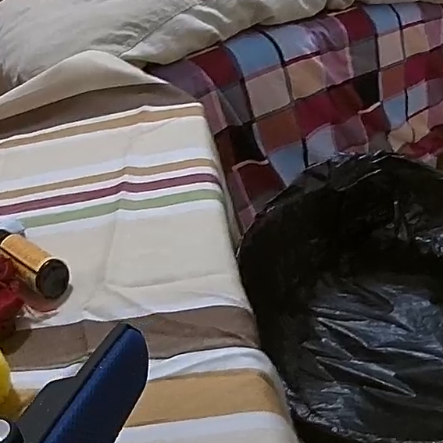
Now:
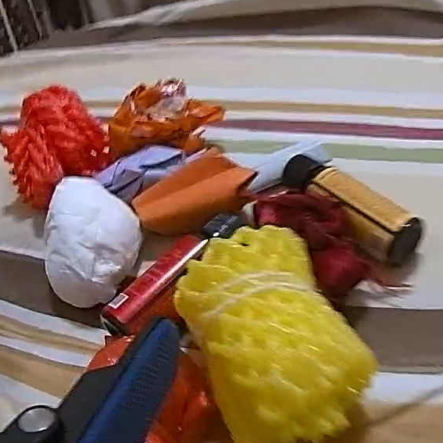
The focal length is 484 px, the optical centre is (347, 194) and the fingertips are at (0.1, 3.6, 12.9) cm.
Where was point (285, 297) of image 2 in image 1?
out of view
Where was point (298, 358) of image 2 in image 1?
out of view
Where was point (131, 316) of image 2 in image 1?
out of view
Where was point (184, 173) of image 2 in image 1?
out of view
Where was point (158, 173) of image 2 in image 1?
out of view
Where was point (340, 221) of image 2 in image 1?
[8, 270]
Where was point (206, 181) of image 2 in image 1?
out of view
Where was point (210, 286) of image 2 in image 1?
out of view
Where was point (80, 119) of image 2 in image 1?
out of view
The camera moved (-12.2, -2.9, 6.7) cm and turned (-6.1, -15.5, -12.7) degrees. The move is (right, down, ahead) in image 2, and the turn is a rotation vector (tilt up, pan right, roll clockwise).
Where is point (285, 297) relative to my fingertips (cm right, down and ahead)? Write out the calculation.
Same point in image 1: out of view, so can't triangulate
Depth ≈ 13.7 cm
Right of the camera = (x - centre x) · depth / focal length = (285 - 347) · 13.7 / 484 = -1.8 cm
Down from the camera = (y - centre y) · depth / focal length = (297 - 194) · 13.7 / 484 = 2.9 cm
Offset = (right, down, depth) - fingertips = (-1.8, 2.9, 13.7) - (0.1, 3.6, 12.9) = (-1.9, -0.7, 0.8) cm
Between the fingers? maybe
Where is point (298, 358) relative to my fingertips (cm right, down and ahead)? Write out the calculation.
Same point in image 1: out of view, so can't triangulate
Depth ≈ 11.9 cm
Right of the camera ≈ -1.3 cm
Down from the camera ≈ 4.2 cm
Offset = (right, down, depth) - fingertips = (-1.3, 4.2, 11.9) - (0.1, 3.6, 12.9) = (-1.4, 0.6, -1.0) cm
Between the fingers? yes
